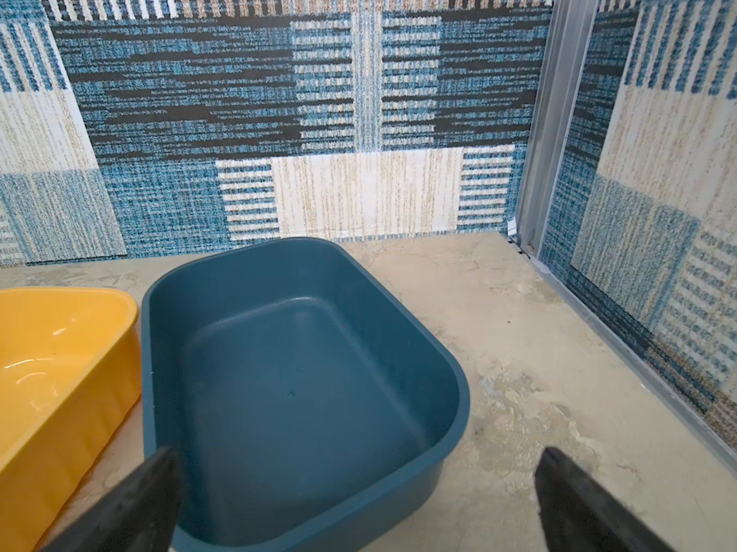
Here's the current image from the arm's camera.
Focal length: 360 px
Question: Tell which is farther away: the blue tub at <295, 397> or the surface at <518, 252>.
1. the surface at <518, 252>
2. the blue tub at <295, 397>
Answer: 1.

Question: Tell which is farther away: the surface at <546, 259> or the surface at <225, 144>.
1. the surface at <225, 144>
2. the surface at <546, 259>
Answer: 2.

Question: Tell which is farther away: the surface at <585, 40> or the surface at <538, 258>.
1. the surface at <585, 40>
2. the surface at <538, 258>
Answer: 2.

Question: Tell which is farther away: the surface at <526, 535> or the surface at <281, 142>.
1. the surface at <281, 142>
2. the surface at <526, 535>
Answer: 1.

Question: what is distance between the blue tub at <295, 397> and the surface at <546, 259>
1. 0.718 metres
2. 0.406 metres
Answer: 2.

